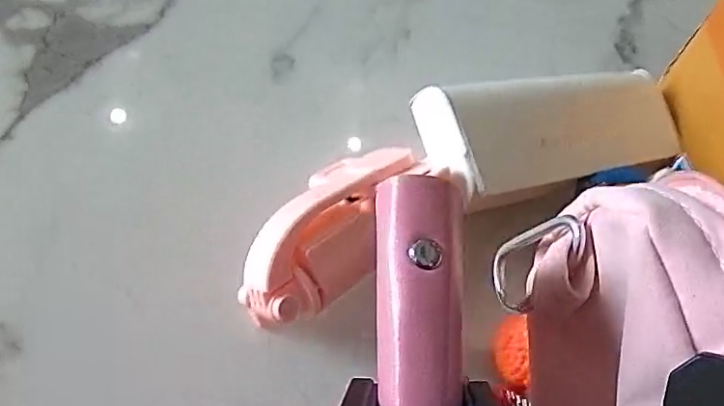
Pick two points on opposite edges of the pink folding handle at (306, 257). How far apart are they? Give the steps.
True size ≈ 9.9 cm
Edge pixels: (249, 315), (412, 152)
Size in the image = sqrt((412 - 249)^2 + (315 - 152)^2) = 231 px
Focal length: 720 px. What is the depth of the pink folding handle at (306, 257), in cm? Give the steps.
Distance = focal length * true size / size in the image = 720 * 9.9 / 231 = 30.9 cm
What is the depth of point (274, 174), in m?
0.347
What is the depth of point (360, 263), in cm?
30.2
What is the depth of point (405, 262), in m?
0.158
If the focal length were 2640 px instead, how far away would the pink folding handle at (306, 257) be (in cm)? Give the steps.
Distance = focal length * true size / size in the image = 2640 * 9.9 / 231 = 113.1 cm
